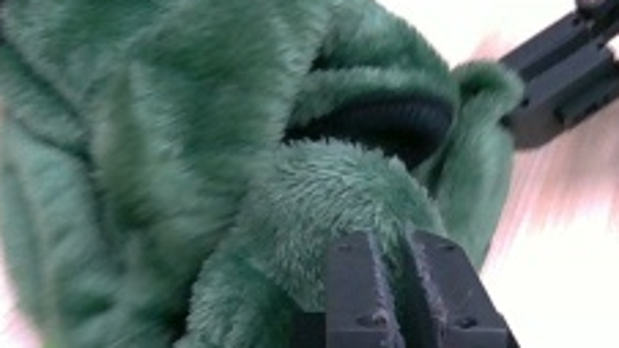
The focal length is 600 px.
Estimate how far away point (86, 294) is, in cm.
14.9
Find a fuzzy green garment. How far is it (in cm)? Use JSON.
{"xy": [176, 45], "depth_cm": 14.2}
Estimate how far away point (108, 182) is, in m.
0.149
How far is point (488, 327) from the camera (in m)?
0.078
